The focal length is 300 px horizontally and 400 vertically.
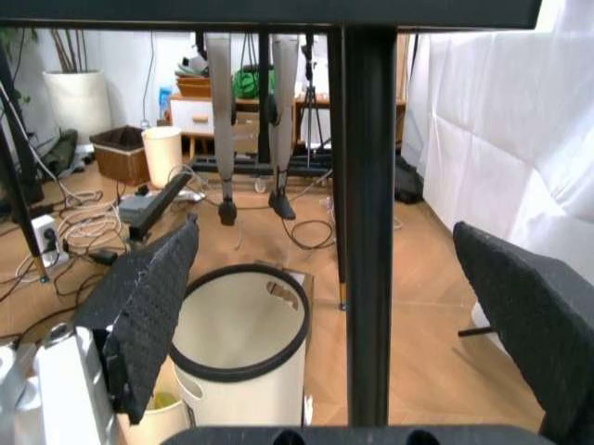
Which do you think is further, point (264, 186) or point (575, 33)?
point (264, 186)

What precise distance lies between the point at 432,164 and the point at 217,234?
1207 mm

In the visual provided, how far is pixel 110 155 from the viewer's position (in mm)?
2030

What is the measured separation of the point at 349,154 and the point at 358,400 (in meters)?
0.211

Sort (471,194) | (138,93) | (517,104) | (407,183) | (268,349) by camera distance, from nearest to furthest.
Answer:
1. (268,349)
2. (517,104)
3. (471,194)
4. (407,183)
5. (138,93)

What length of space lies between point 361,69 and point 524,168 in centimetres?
105.3

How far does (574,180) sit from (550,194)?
3.32 inches

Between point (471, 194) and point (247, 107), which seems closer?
point (471, 194)

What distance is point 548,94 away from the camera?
915 millimetres

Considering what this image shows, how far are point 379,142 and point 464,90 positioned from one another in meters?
1.380

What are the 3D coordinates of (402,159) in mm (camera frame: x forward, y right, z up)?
(2184, 785, 344)

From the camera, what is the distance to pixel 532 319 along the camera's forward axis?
8.9 cm

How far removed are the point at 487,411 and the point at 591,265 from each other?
15.34 inches

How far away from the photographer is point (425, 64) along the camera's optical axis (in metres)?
1.794

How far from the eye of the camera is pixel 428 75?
176.2cm

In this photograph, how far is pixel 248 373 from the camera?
1.261ft

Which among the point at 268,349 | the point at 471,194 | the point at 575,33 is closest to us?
the point at 268,349

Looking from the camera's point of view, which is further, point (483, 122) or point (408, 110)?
point (408, 110)

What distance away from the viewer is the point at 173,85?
8.338ft

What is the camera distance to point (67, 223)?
5.278 feet

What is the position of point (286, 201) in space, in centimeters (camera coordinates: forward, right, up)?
(133.9, -3.6, 7.1)

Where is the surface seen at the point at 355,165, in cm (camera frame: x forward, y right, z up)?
(26.8, 5.4, 3.8)

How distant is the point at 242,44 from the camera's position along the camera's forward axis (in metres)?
2.384
